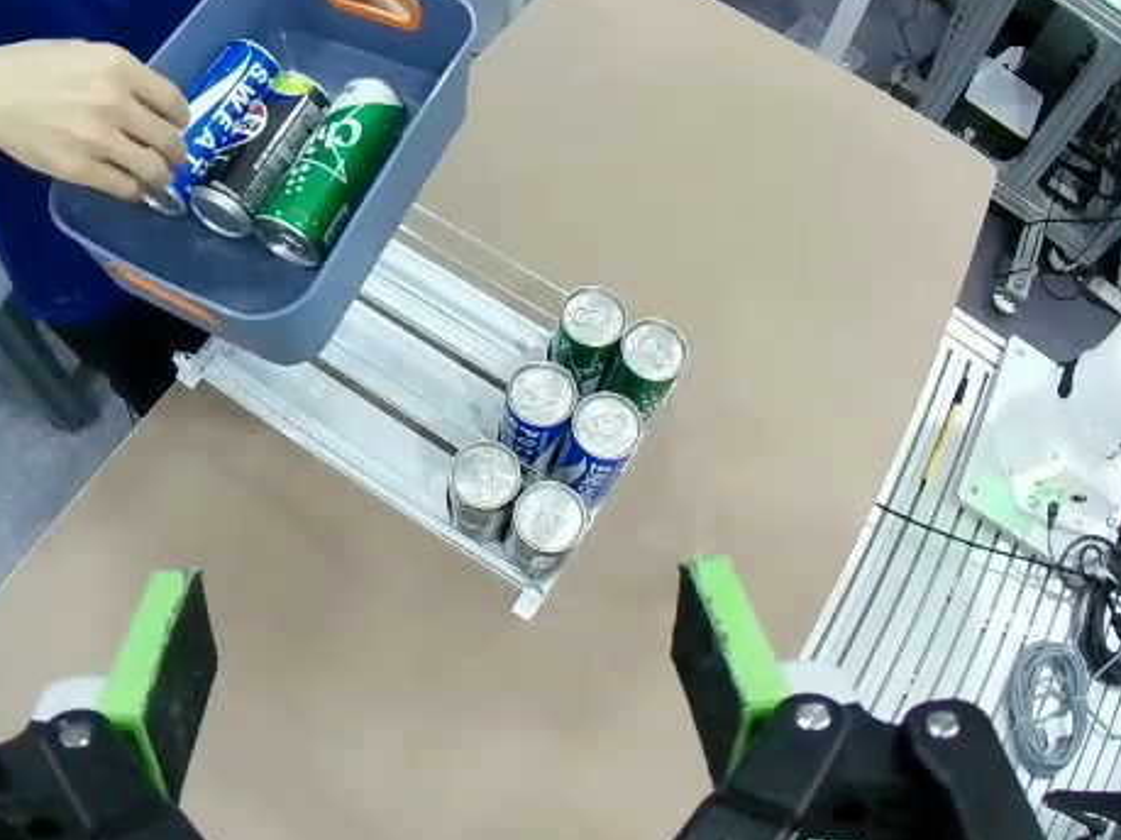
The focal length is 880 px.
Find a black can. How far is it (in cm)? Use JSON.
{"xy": [272, 135], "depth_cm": 56.5}
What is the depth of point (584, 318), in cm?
66.0
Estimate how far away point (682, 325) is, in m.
0.81
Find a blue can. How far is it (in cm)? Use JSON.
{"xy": [233, 86], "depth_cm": 58.0}
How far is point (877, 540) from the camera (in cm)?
84.5
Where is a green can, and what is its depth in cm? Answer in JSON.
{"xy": [335, 167], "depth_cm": 54.8}
